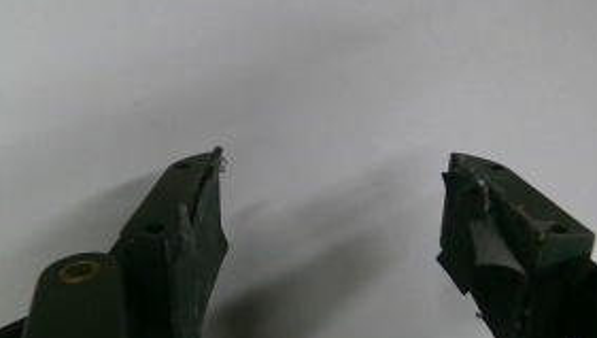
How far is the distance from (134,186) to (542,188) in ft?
0.414

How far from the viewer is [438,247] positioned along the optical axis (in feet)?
0.441

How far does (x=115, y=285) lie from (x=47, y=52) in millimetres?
91

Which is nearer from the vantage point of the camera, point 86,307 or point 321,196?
point 86,307

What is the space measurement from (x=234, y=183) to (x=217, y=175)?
0.106 ft

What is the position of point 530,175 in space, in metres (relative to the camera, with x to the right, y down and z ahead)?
(0.076, 0.002, 0.151)

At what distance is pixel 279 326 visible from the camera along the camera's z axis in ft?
0.382

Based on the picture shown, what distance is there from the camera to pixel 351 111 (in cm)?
14.4

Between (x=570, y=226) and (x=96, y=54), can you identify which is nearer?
(x=570, y=226)

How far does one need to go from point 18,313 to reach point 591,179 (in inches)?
6.86

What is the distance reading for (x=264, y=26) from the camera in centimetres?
14.8

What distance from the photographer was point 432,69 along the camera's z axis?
0.518 feet

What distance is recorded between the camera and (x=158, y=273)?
0.225ft

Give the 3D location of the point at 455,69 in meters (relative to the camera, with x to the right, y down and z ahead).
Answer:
(0.055, -0.035, 0.160)

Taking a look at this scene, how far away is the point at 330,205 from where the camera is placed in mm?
132

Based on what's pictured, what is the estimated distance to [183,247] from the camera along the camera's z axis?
7.2cm

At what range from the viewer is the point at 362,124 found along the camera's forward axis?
14.3 cm

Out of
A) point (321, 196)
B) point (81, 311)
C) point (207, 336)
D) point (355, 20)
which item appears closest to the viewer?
point (81, 311)

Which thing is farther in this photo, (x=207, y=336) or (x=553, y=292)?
(x=207, y=336)

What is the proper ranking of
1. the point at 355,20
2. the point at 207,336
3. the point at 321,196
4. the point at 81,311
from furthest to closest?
the point at 355,20 > the point at 321,196 > the point at 207,336 > the point at 81,311

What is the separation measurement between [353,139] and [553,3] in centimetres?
11.2

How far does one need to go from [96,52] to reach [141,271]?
8.6 centimetres

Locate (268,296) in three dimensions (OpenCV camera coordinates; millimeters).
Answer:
(-8, 33, 118)
